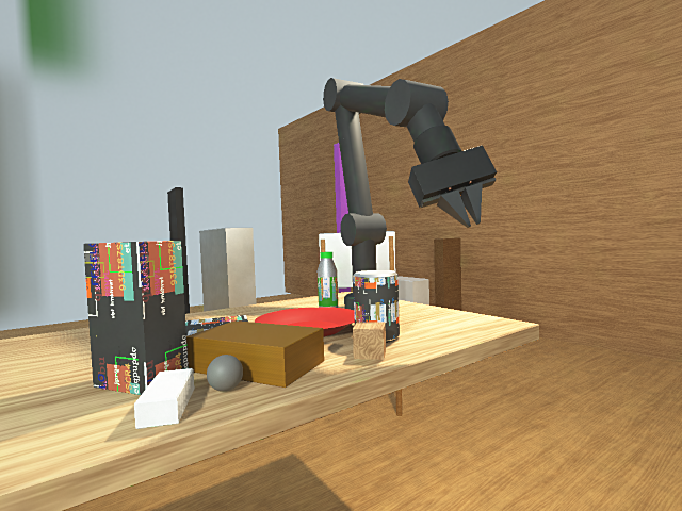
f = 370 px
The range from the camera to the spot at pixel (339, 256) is 207.8 cm.
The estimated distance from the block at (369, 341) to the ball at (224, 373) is 19.8 cm.
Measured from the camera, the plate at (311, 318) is 75.0 cm away.
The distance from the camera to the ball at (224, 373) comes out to 40.5 cm.
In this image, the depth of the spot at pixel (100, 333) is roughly 43.4 cm.
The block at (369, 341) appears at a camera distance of 51.2 cm.
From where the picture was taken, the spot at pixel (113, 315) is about 42.5 cm away.
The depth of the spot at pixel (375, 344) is 51.0 cm.
